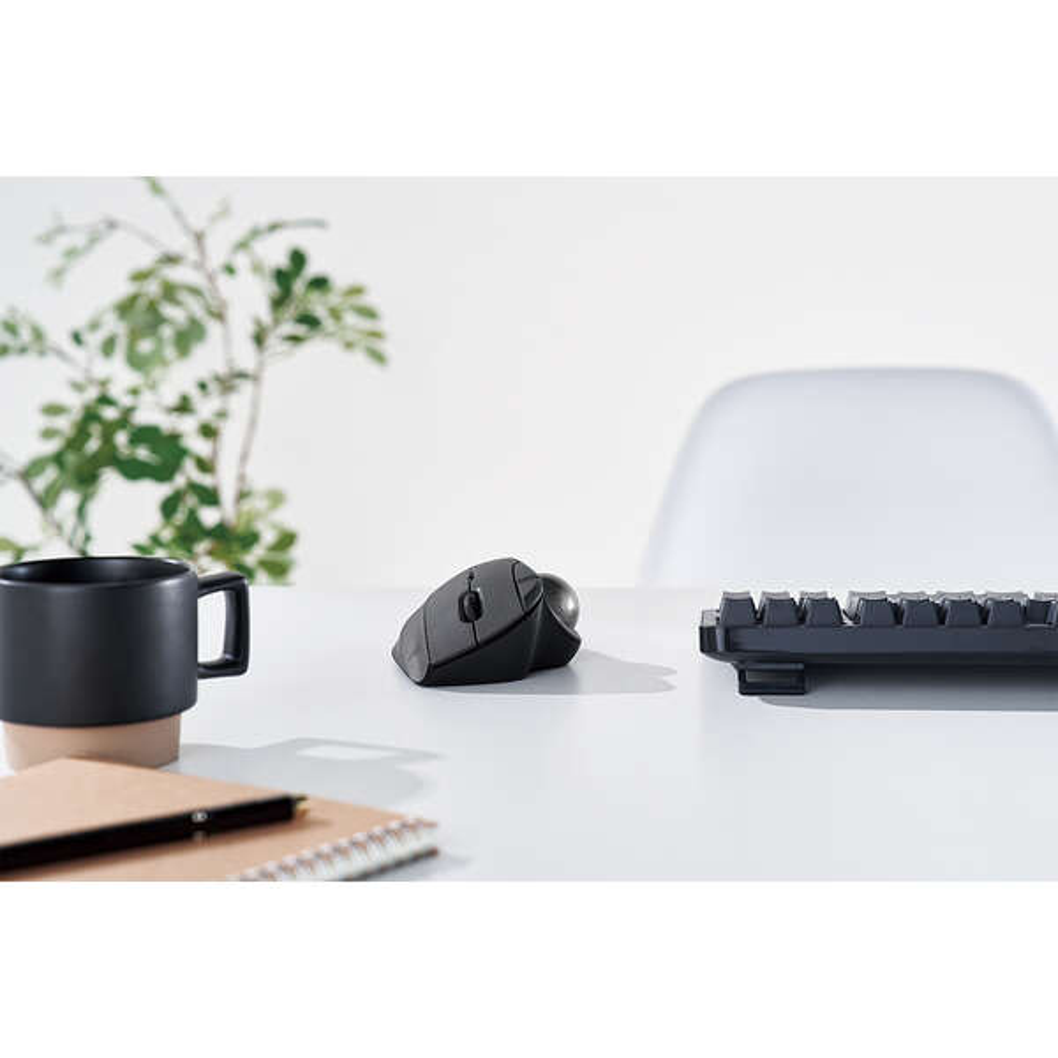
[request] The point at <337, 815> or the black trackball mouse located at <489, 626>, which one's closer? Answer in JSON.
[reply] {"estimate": "point at <337, 815>"}
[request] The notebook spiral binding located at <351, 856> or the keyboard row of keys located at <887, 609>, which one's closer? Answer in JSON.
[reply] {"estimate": "notebook spiral binding"}
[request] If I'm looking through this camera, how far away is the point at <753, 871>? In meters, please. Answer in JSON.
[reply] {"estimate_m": 0.691}
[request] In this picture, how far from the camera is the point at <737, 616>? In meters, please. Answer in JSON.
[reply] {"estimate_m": 0.905}
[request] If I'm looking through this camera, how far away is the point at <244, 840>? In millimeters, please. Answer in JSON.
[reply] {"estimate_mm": 685}
